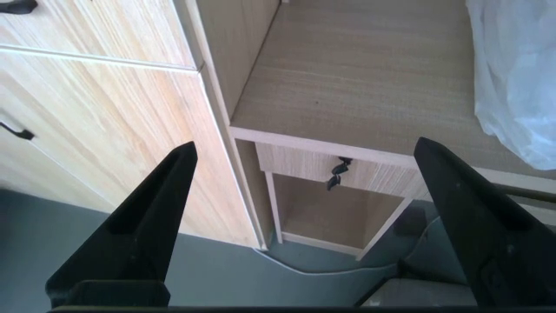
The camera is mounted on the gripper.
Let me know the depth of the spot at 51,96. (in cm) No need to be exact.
Roughly 42cm.
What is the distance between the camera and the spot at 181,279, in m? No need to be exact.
Roughly 1.01m.
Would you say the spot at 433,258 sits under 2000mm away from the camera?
Yes.
